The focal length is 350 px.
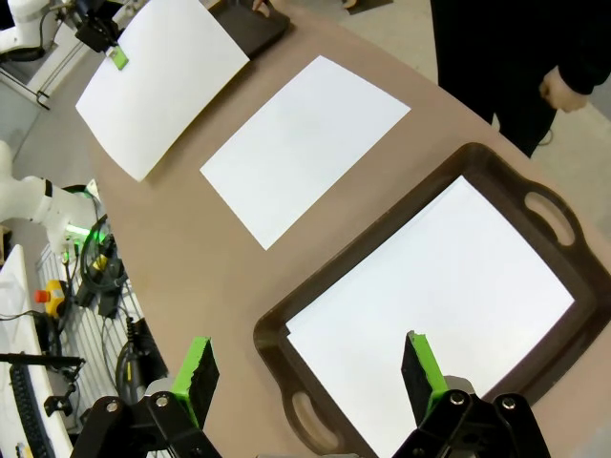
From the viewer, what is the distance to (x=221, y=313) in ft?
1.569

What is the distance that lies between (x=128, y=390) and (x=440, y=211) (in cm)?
68.9

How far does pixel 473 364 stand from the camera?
34.8 cm

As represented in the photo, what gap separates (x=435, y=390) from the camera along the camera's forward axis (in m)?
0.093

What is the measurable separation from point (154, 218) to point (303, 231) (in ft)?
0.961

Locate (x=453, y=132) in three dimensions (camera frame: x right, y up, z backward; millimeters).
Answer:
(200, 149, -437)

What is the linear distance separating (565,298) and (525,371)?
0.100m

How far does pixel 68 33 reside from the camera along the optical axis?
8.771ft

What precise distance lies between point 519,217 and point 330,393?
31.9cm

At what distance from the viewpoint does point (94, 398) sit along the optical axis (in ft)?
2.248

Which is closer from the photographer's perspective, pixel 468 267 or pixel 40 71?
pixel 468 267

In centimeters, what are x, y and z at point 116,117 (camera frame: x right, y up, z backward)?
(-32.7, 20.5, -49.8)

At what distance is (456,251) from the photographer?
390 mm

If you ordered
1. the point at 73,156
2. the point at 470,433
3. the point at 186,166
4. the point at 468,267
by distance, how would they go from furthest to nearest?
the point at 73,156 → the point at 186,166 → the point at 468,267 → the point at 470,433

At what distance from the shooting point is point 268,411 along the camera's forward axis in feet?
1.358

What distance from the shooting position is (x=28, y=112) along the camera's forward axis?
293.3 cm

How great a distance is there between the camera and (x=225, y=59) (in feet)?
1.625

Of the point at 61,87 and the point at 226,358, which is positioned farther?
the point at 61,87

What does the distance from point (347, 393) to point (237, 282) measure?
0.217 m

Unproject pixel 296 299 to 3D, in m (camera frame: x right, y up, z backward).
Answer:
(-0.017, -0.074, -0.423)

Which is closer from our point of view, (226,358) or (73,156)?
(226,358)

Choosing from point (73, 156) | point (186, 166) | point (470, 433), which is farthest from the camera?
point (73, 156)

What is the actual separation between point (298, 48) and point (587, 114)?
54.36 inches
